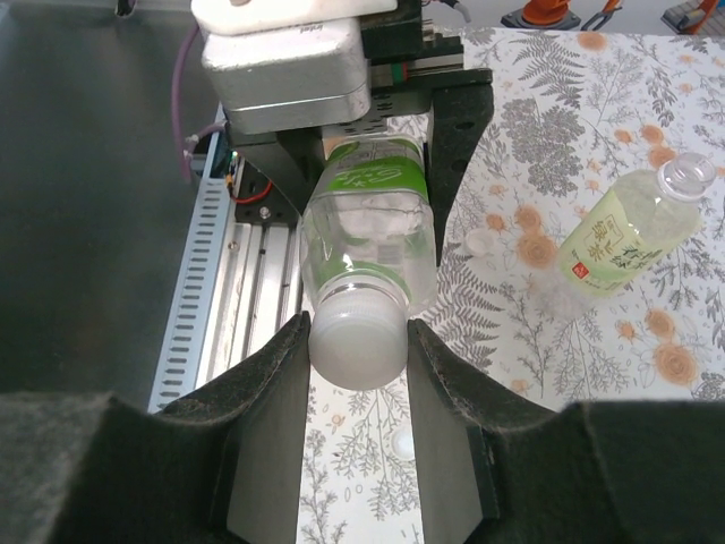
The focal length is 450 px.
how far away is the spot at (113, 178) from the camera in this shot
In centimetres, please. Just the number.
52.7
Find the distance between the spot at (607, 109) and the camera. In centimetres, please. Just the number.
58.3
What's the camera depth reading for the spot at (90, 64) in centimetres? Just the number.
60.5
